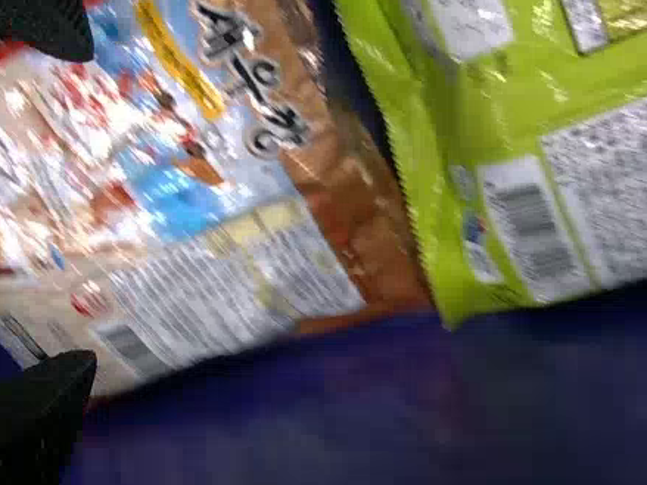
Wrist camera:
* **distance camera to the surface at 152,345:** 24.8cm
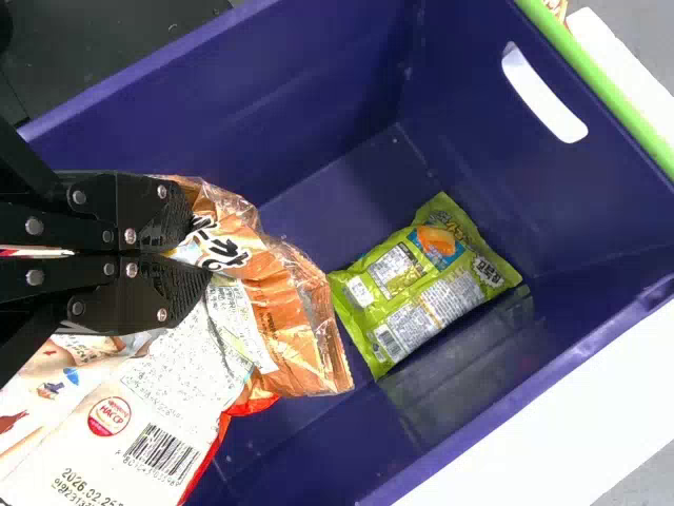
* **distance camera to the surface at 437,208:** 35.1cm
